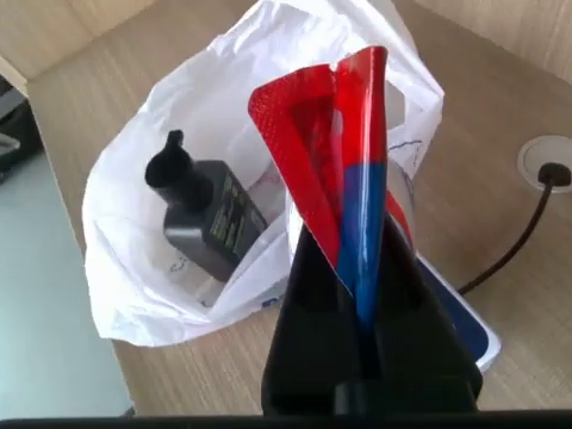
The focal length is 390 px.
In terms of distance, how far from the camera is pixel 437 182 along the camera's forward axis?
13.53 inches

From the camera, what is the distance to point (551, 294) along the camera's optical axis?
0.897 ft

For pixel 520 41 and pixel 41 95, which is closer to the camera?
pixel 520 41

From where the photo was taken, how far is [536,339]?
0.860ft

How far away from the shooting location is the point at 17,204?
156.6cm

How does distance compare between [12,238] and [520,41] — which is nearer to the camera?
[520,41]

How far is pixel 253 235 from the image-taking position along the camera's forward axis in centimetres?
32.7

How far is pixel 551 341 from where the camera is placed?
25.9 cm

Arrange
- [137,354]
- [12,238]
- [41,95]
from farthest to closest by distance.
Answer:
[12,238] > [41,95] > [137,354]

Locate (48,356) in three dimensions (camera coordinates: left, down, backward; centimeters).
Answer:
(71.2, 42.8, -120.2)

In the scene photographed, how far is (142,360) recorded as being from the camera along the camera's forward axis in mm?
330

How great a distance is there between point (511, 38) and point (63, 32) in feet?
1.965

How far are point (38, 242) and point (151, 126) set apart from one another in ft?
4.355

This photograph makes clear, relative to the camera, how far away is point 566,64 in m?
0.344

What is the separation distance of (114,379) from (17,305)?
0.491m

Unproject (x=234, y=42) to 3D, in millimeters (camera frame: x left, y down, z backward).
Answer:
(52, -175, -394)

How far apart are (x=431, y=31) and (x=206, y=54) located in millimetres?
256

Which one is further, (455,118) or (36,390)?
(36,390)

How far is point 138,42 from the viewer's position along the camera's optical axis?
57.8 centimetres

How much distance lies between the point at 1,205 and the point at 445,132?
5.786 feet

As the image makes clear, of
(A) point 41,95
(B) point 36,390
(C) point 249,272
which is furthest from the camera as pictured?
(B) point 36,390

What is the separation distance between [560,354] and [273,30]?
0.353 m

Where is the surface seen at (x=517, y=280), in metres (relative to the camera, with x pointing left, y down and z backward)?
(-0.176, 0.050, -0.284)
